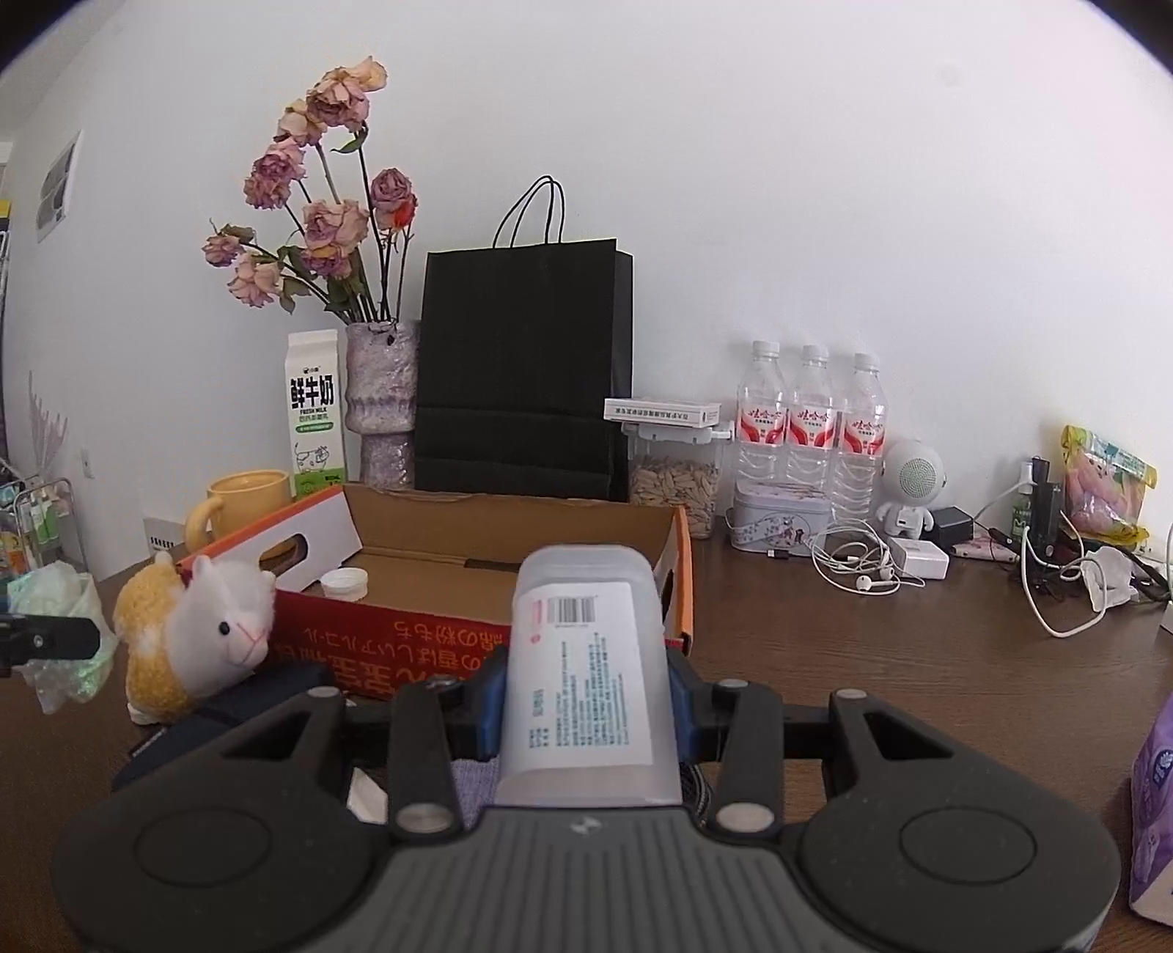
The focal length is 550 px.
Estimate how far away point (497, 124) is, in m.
0.62
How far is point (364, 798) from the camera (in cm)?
21.1
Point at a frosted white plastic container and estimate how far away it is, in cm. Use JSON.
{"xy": [616, 729], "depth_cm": 9.7}
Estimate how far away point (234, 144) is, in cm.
71.9
